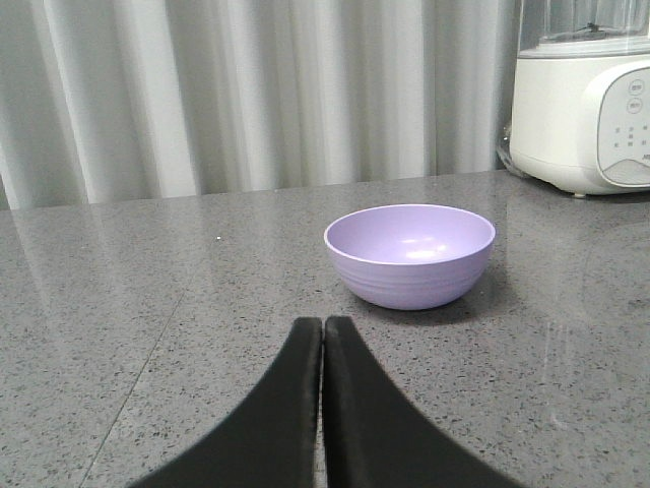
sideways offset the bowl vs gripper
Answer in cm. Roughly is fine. right 8
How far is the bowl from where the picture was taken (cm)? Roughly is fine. 47
